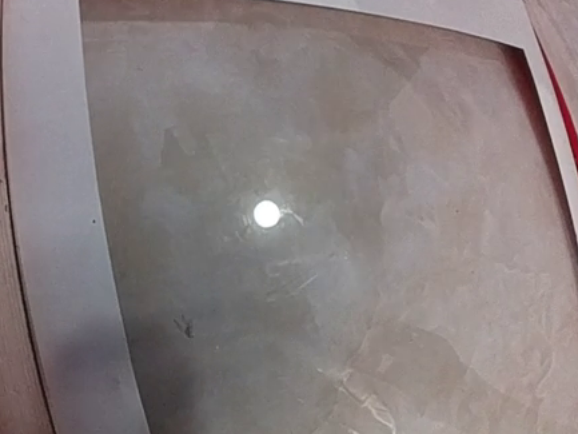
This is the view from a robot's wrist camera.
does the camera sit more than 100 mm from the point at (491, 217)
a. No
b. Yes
b
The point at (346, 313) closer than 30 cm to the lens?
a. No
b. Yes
b
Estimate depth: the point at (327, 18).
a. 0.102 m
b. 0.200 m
b
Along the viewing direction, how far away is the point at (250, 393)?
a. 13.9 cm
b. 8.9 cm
a
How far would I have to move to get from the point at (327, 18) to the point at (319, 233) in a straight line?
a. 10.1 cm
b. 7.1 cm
a
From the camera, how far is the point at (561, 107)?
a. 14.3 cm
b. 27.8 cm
b
